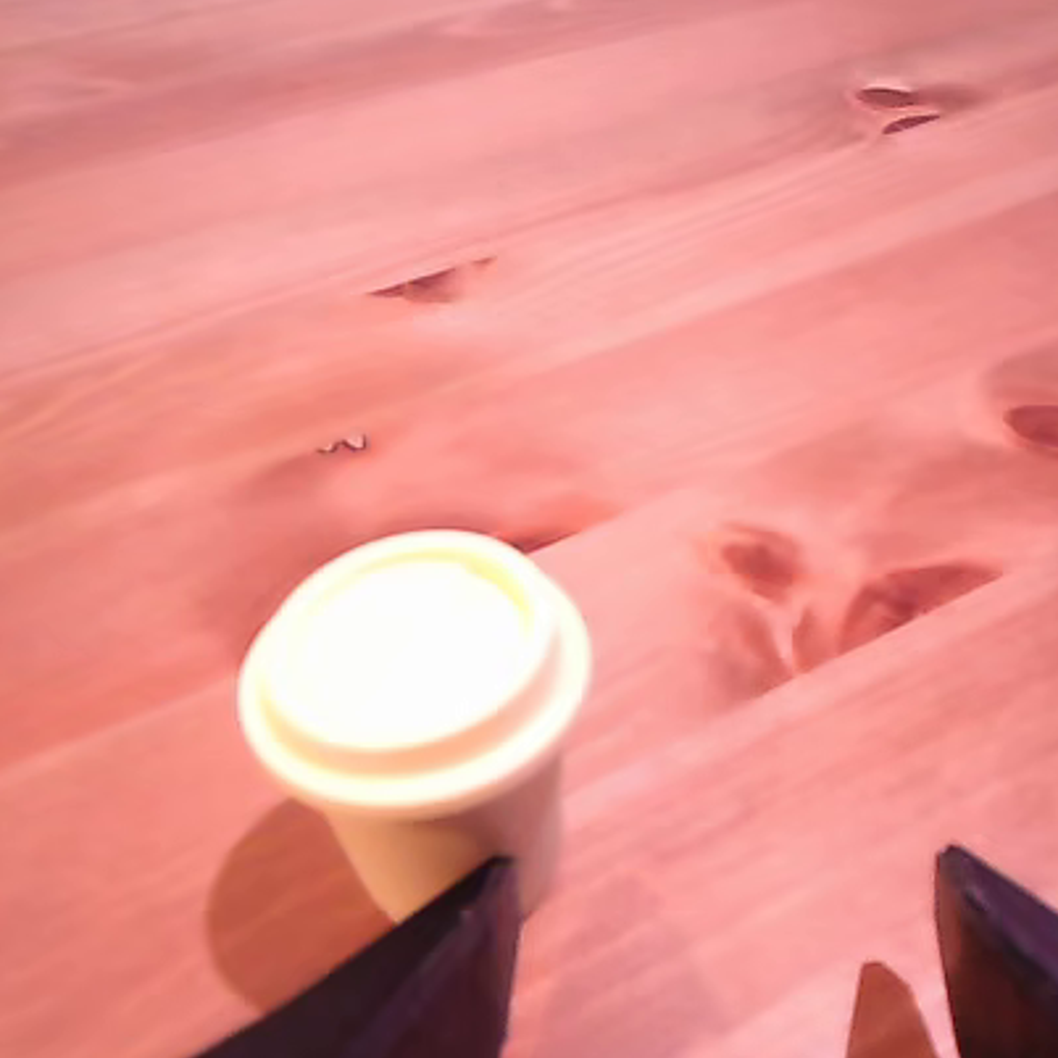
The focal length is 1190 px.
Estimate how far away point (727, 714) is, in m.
0.171
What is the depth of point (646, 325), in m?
0.244
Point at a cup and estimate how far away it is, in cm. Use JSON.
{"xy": [411, 688], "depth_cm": 11.6}
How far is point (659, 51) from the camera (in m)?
0.346
